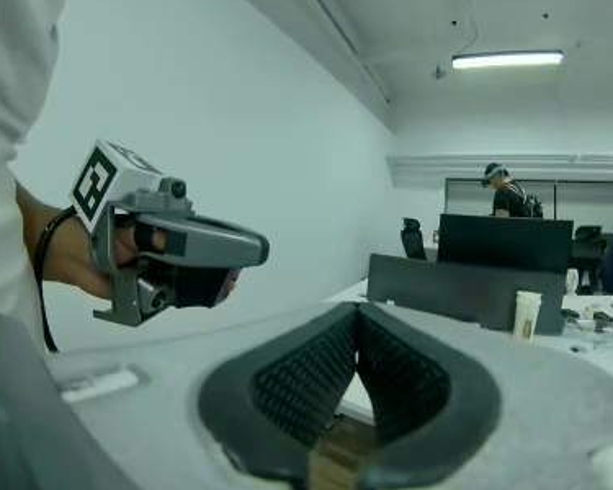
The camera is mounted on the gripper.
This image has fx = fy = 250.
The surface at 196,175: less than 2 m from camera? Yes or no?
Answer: Yes.
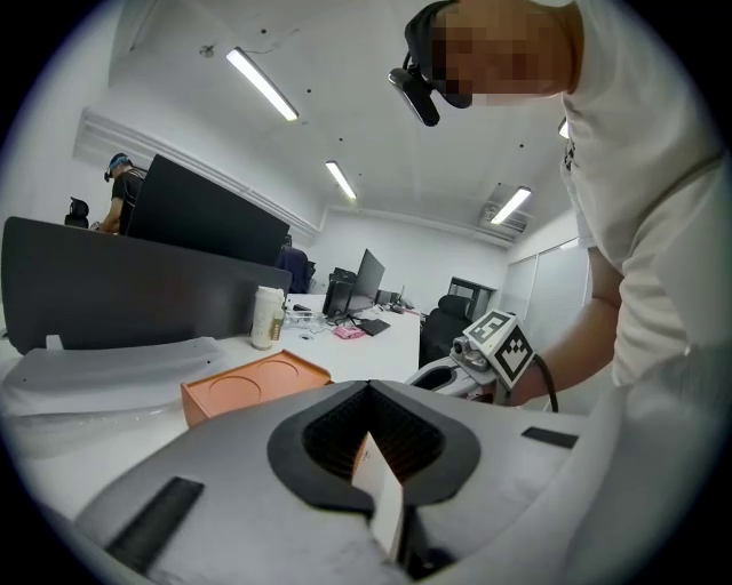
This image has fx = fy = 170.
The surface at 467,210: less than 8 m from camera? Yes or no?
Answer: Yes.
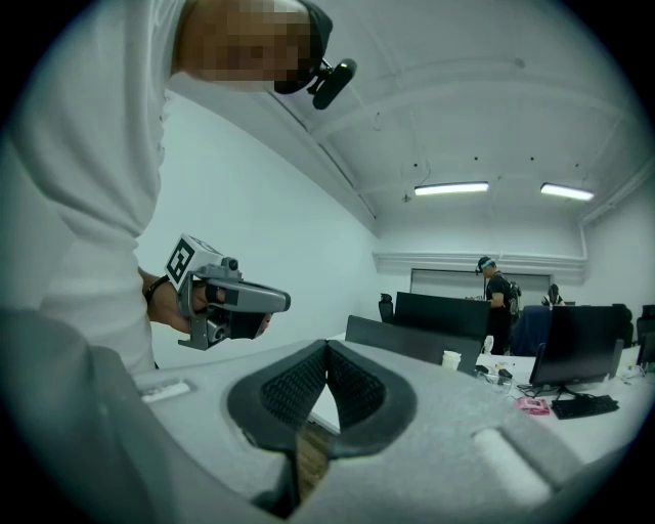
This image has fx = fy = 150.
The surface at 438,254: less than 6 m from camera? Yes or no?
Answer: Yes.
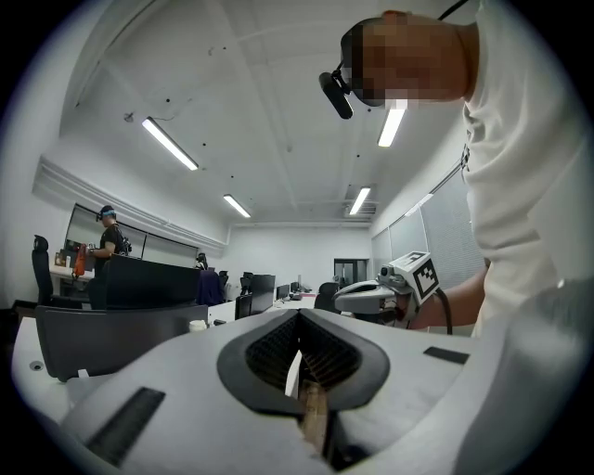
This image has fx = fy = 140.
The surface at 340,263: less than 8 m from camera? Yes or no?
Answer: Yes.
